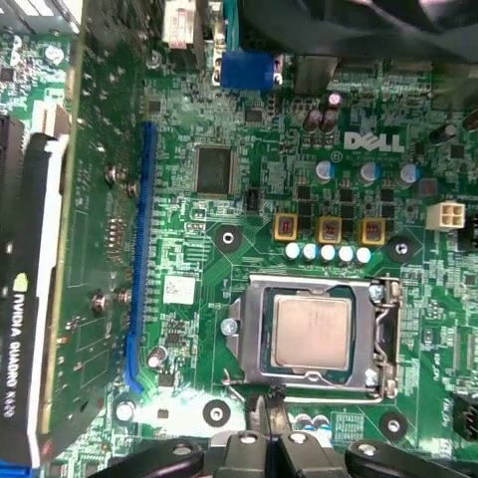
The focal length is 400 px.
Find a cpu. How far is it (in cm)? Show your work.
Pixel: (311, 332)
Endpoints: (273, 330), (349, 334)
Apparent size = √((349 − 273)² + (334 − 330)²) = 76 px
True size ≈ 3.2 cm
Distance = focal length × true size / apparent size = 400 × 3.2 / 76 = 16.8 cm
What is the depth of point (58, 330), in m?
0.100
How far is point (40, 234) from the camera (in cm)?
10.2
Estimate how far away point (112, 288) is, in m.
0.136
